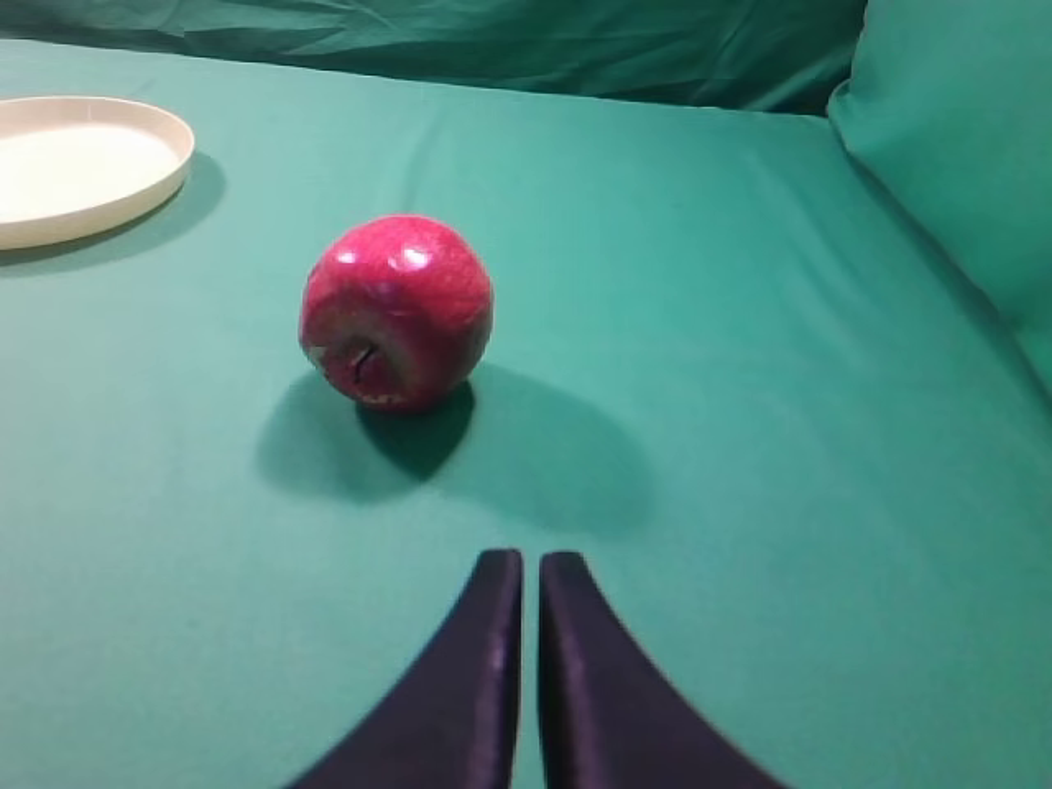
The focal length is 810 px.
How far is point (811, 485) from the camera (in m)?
0.330
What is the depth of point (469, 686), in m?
0.081
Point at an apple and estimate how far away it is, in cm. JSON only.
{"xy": [396, 313], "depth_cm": 29.9}
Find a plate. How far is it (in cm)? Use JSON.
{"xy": [83, 173], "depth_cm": 50.1}
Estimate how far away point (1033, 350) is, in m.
0.394
